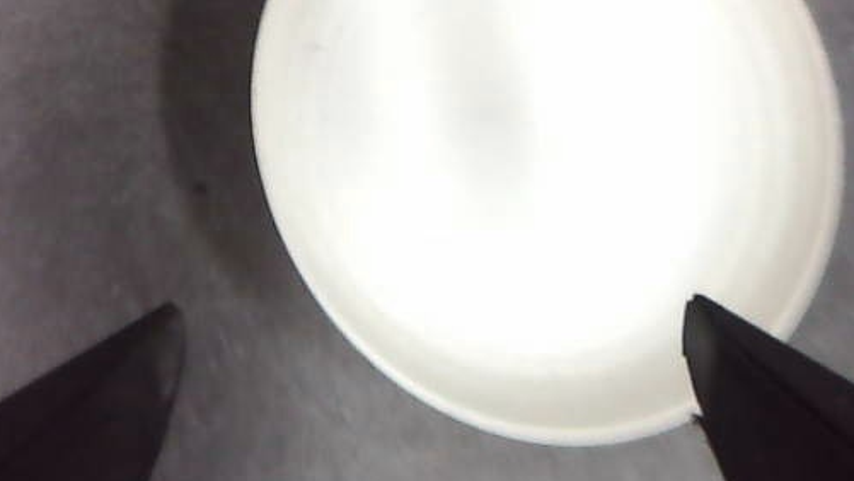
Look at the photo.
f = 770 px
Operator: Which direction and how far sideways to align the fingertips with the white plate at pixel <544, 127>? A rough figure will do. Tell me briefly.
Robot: Something like 4 centimetres right.
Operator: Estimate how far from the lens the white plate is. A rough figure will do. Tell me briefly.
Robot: About 27 centimetres.
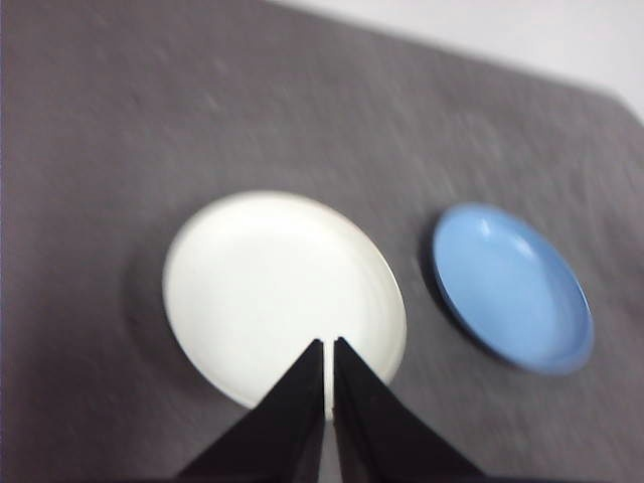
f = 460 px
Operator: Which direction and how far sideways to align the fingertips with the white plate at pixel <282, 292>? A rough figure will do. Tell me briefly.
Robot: Something like 4 centimetres left.
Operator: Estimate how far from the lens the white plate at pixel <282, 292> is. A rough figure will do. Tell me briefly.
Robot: About 39 centimetres.
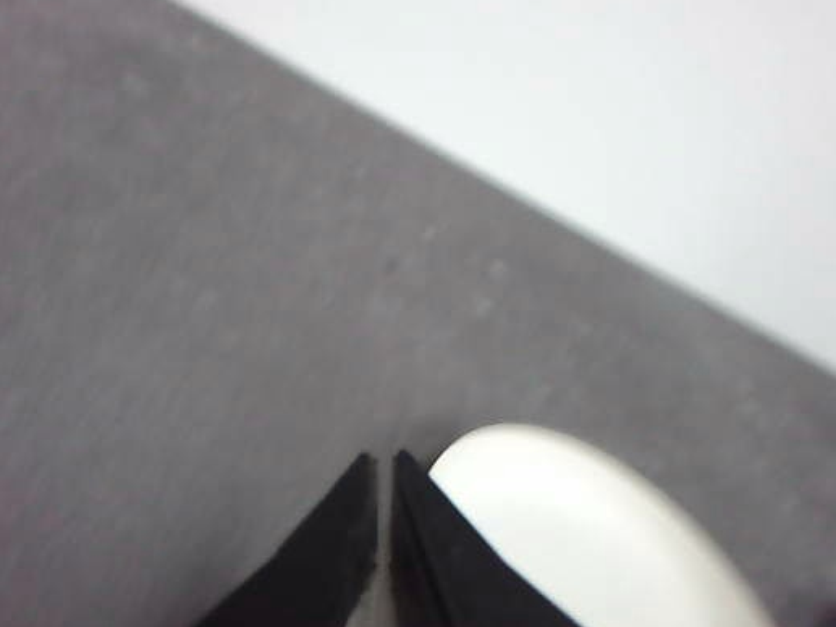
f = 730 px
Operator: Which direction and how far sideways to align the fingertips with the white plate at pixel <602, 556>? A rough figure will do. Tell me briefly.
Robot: Something like 11 centimetres right.
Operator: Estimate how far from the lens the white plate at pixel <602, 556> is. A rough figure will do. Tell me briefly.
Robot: About 36 centimetres.
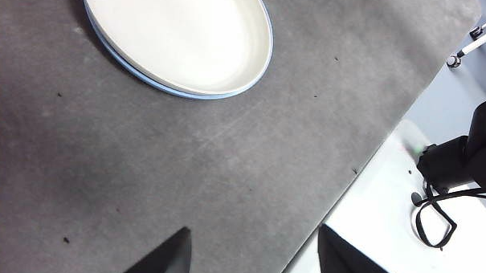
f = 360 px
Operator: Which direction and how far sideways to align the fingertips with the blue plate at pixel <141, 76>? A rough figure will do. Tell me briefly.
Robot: Something like 11 centimetres left.
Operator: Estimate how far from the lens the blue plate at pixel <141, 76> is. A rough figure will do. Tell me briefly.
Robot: About 34 centimetres.
